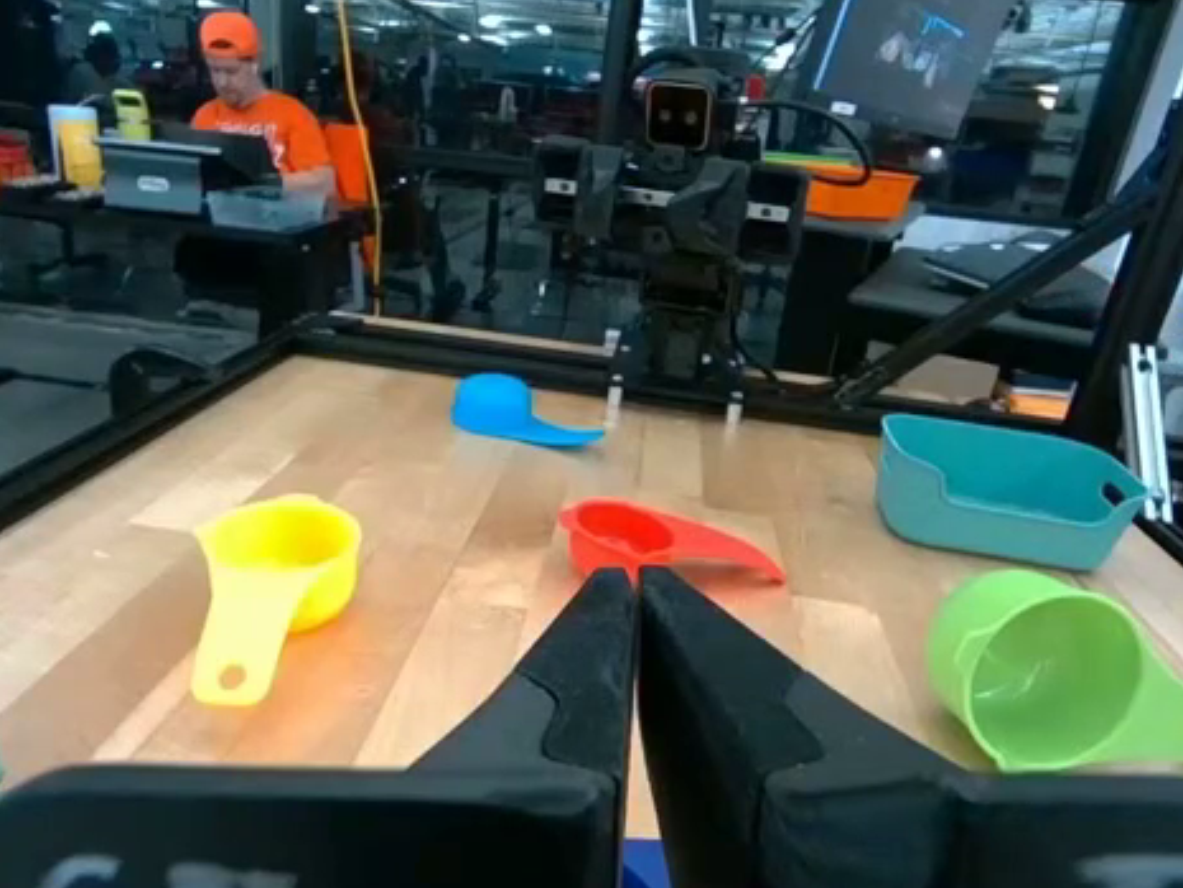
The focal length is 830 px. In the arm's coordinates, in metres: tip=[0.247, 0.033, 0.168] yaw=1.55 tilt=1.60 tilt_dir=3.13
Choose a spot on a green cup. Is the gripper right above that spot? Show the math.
Green cup: pixel (1064, 695)
Spot straight below the gripper: below the picture
Error right in the picture ≈ 0.233 m
Error up in the picture ≈ 0.210 m
Picture right, in the arm's axes = (cos(yaw), sin(yaw)) = (cos(1.55), sin(1.55)) = (0.021, 1.000)
Picture up, in the arm's axes = (-sin(yaw), cos(yaw)) = (-1.000, 0.021)
Move = error right × picture right + error up × picture up = 0.233 × (0.021, 1.000) + 0.210 × (-1.000, 0.021) = (-0.205, 0.237) m
New position = tip + move = (0.247, 0.033) + (-0.205, 0.237) = (0.042, 0.270) m
Length of the move = √((-0.205)² + 0.237²) = 0.313 m
Lined up (within 0.02 m)? 0.313 ≥ 0.02, so no
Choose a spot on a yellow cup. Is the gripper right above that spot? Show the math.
Yellow cup: pixel (278, 545)
Spot straight below the gripper: below the picture
Error right in the picture ≈ -0.134 m
Error up in the picture ≈ 0.284 m
Picture right, in the arm's axes = (cos(yaw), sin(yaw)) = (cos(1.55), sin(1.55)) = (0.021, 1.000)
Picture up, in the arm's axes = (-sin(yaw), cos(yaw)) = (-1.000, 0.021)
Move = error right × picture right + error up × picture up = -0.134 × (0.021, 1.000) + 0.284 × (-1.000, 0.021) = (-0.287, -0.128) m
New position = tip + move = (0.247, 0.033) + (-0.287, -0.128) = (-0.040, -0.095) m
Length of the move = √((-0.287)² + (-0.128)²) = 0.314 m
Lined up (within 0.02 m)? 0.314 ≥ 0.02, so no
